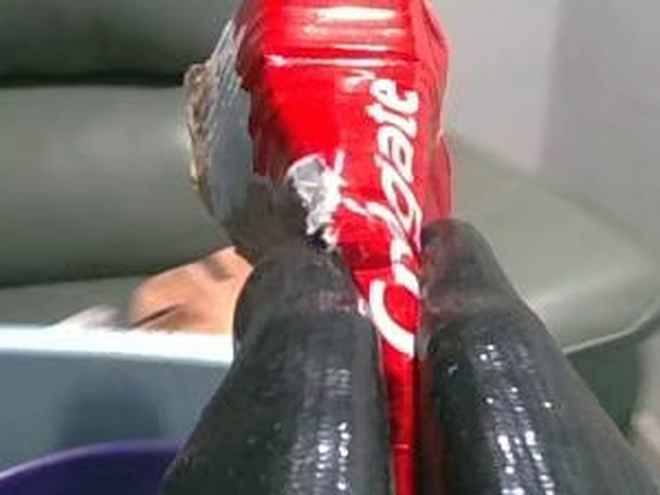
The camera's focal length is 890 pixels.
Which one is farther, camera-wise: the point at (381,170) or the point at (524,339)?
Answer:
point at (381,170)
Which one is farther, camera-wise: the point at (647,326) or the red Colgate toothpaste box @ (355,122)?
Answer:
point at (647,326)
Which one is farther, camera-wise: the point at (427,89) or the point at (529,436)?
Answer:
point at (427,89)
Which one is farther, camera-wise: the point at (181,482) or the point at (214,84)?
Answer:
point at (214,84)
